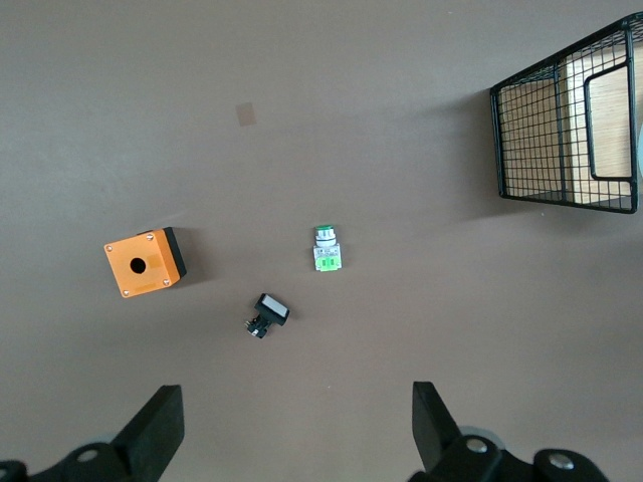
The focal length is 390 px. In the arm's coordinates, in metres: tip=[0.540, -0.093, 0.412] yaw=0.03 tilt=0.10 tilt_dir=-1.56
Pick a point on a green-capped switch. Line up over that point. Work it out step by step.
Green-capped switch: at (327, 251)
Spot straight below the gripper: (317, 236)
Gap right in the picture: about 0.012 m
Gap up in the picture: about -0.021 m
Picture right, in the arm's axes = (cos(yaw), sin(yaw)) = (cos(0.03), sin(0.03)) = (1.000, 0.030)
Picture up, in the arm's axes = (-sin(yaw), cos(yaw)) = (-0.030, 1.000)
Move = gap right * picture right + gap up * picture up = 0.012 * (1.000, 0.030) + (-0.021) * (-0.030, 1.000) = (0.013, -0.021) m
Target = tip + move = (0.540, -0.093) + (0.013, -0.021) = (0.553, -0.114) m
Distance to move = sqrt(0.013^2 + (-0.021)^2) = 0.025 m
Lined up before the move (within 0.02 m)? 0.025 >= 0.02, so no
